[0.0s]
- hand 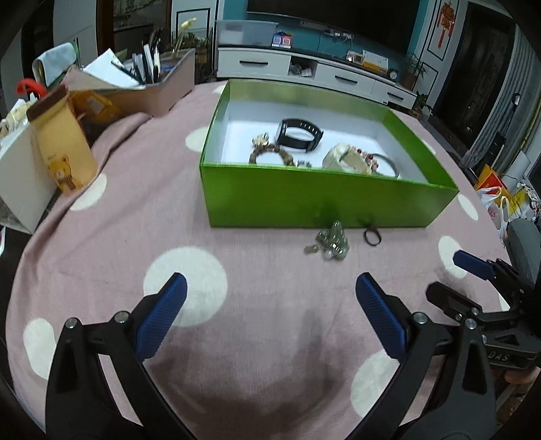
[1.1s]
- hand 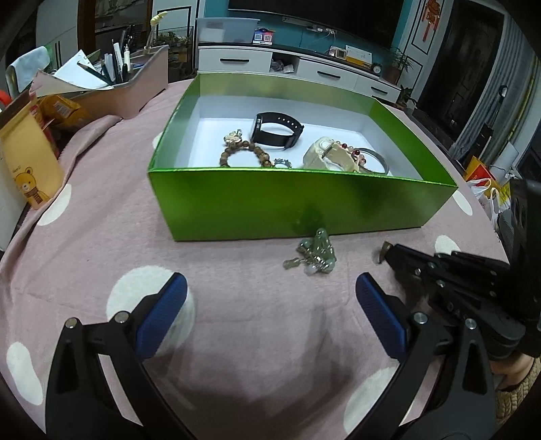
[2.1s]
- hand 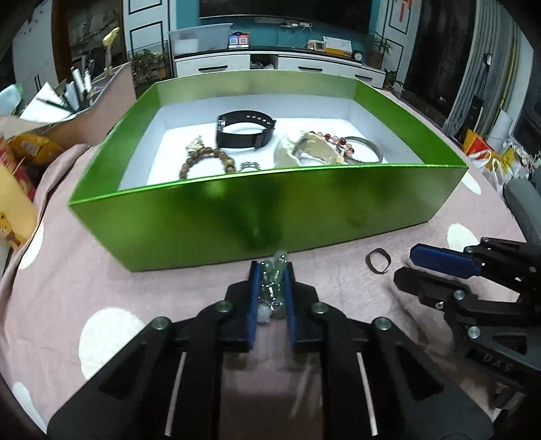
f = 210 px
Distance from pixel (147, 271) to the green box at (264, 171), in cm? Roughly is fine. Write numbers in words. Eleven centimetres.
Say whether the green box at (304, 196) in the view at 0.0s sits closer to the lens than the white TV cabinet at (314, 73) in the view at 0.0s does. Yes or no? Yes.
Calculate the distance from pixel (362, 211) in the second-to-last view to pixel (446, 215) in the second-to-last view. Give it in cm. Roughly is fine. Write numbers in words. Twenty-two centimetres.
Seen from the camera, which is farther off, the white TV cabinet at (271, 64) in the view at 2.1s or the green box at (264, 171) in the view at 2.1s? The white TV cabinet.
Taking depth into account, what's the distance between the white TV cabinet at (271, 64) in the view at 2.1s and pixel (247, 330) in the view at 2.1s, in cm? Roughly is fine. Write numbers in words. One hundred ninety-six centimetres.
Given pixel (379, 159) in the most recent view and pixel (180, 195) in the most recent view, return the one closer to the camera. Pixel (180, 195) in the most recent view.
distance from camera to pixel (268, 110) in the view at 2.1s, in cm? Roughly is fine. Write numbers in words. Twenty-five centimetres.
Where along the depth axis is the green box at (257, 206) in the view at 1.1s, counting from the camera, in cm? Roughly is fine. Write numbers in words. Thirteen centimetres.
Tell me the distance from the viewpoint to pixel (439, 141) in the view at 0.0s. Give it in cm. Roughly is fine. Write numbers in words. One hundred seventy-two centimetres.
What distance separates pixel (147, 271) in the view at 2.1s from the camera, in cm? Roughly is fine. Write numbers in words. Twelve centimetres.
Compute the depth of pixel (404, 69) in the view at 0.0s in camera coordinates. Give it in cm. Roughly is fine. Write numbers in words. One hundred fifty-three centimetres.
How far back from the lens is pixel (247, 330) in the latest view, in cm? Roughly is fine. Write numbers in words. Seven centimetres.
